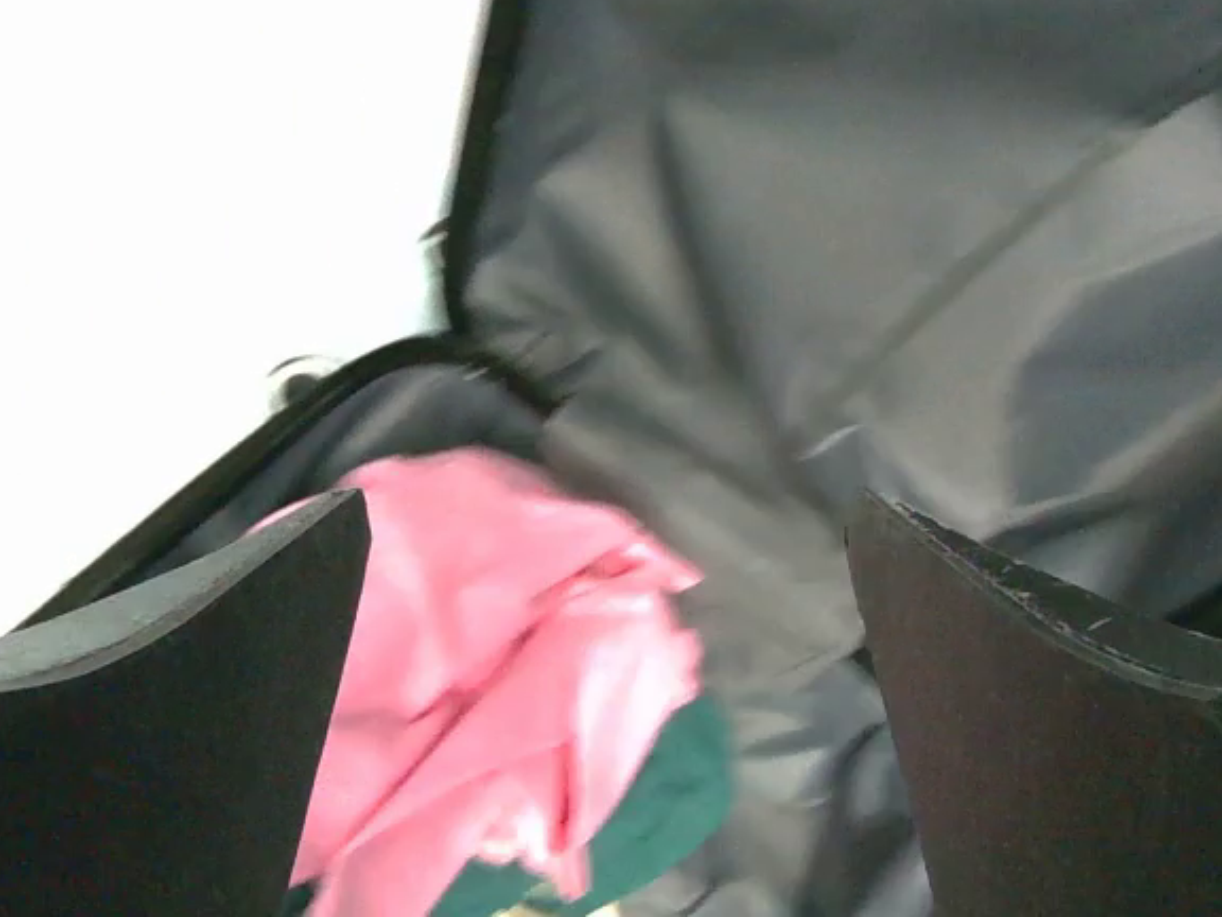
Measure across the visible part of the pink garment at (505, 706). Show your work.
Physical size ≈ 18.0 cm
Opposite edges: (486, 858), (535, 472)
Size in the image = √((535 - 486)² + (858 - 472)²) = 389 px
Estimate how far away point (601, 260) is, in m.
0.49
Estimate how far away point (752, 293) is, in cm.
43.1
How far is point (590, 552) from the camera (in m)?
0.39
